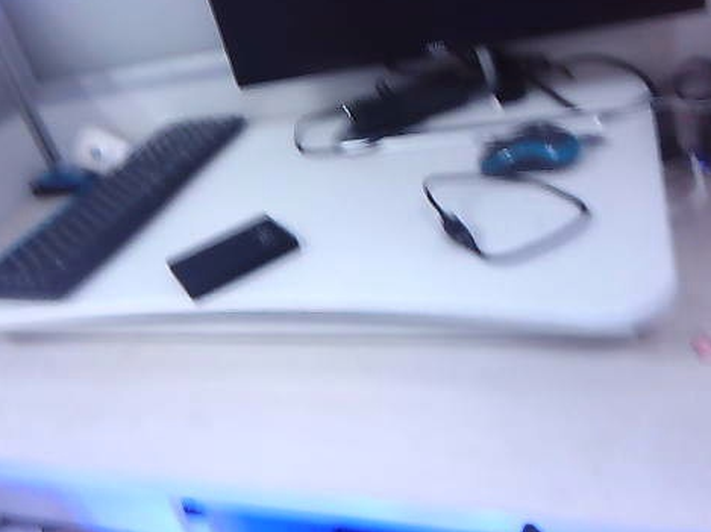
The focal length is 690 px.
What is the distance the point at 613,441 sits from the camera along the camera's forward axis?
47.5 cm

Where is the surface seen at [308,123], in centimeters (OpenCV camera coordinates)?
(-6.6, -20.1, 96.9)

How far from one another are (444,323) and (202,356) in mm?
244

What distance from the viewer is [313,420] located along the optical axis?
21.89 inches

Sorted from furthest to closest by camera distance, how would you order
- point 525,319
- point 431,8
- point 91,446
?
point 431,8 > point 91,446 > point 525,319

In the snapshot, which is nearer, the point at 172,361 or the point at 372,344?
the point at 372,344

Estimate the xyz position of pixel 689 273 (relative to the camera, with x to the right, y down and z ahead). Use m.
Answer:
(0.281, 0.006, 0.601)

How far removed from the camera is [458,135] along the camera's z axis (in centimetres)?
80.5

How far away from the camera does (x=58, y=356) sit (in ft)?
2.369

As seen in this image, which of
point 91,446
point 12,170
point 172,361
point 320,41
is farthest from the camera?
point 12,170

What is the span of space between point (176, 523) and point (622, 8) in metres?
0.782

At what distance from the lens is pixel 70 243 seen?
76.2 centimetres

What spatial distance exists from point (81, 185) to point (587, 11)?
78.9cm

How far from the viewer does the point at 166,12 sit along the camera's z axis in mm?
999

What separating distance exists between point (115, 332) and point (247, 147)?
0.346 metres

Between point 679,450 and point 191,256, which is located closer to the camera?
point 679,450

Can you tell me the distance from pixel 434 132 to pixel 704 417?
459 millimetres

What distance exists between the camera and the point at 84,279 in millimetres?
726

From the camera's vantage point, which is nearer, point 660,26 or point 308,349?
point 308,349

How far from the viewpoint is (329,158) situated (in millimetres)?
849

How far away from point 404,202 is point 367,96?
30.2cm

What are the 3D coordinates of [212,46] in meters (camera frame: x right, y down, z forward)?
(-0.210, -0.324, 1.009)

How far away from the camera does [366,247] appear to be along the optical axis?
64.8cm
